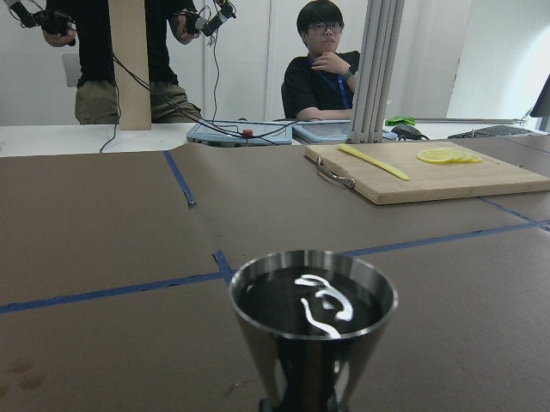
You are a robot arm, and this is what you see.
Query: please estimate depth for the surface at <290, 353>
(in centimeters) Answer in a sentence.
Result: From the lens, the surface at <290, 353> is about 14.9 centimeters away.
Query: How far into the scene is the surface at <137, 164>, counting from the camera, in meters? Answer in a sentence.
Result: Seen from the camera, the surface at <137, 164> lies at a depth of 0.621 meters.
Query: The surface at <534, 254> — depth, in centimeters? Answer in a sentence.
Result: Looking through the camera, the surface at <534, 254> is about 42.8 centimeters away.
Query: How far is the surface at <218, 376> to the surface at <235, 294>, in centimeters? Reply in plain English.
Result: Straight-line distance, the surface at <218, 376> to the surface at <235, 294>: 10.5 centimeters.
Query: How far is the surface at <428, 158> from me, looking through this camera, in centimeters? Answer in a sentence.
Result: The surface at <428, 158> is at a depth of 67.3 centimeters.
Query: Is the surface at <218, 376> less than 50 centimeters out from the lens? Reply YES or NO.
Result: YES
